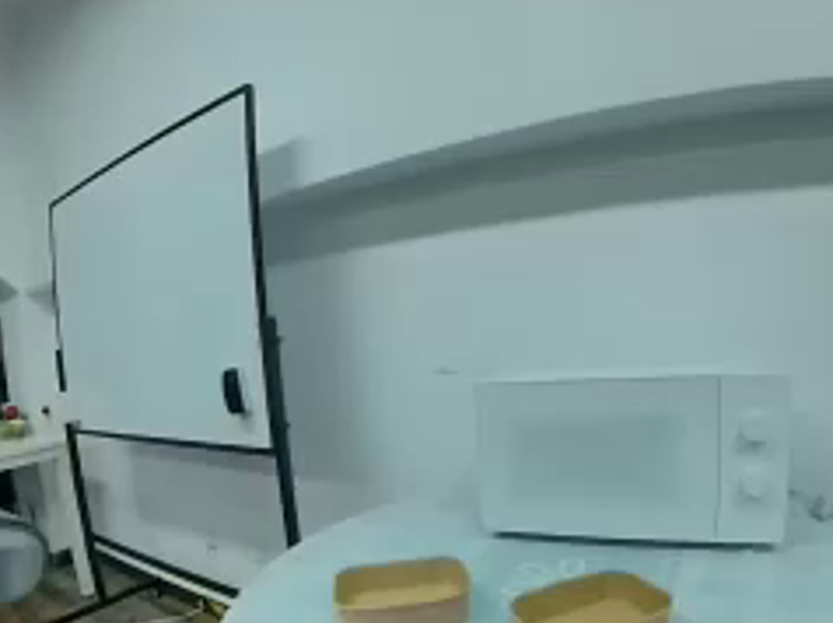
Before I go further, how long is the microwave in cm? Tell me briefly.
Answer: The actual length of the microwave is close to 44.1 centimeters.
